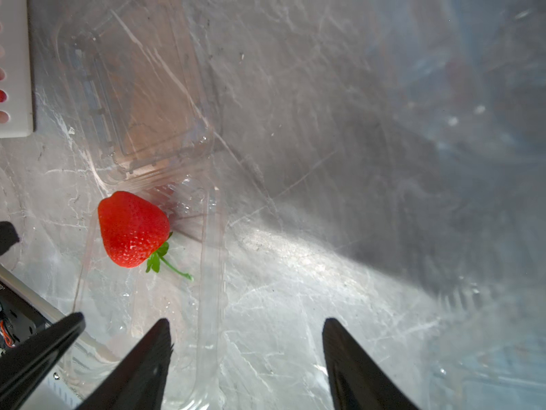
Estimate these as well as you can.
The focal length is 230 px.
Query: Tell me the distance from the viewpoint to point (246, 355). In centimetres, please.
Result: That's 16.7 centimeters.
Query: Which lies at a shorter distance from the camera: point (63, 319) or point (188, 307)?
Result: Point (63, 319) is the nearer one.
Query: Find the distance between point (434, 344) and the camera. In centimetres, please.
Result: Depth: 12.8 centimeters.
